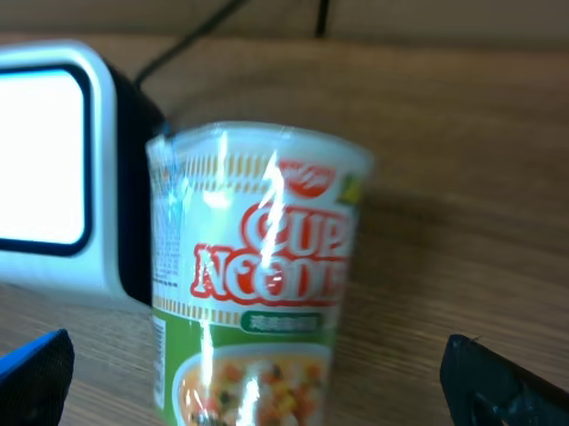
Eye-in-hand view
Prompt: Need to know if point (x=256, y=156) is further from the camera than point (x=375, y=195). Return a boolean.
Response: false

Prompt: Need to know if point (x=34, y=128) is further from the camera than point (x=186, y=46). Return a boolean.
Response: false

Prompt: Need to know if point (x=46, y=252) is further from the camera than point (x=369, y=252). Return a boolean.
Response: false

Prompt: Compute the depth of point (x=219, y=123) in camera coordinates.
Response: 23.4 centimetres

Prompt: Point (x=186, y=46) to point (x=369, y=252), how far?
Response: 18.1 centimetres

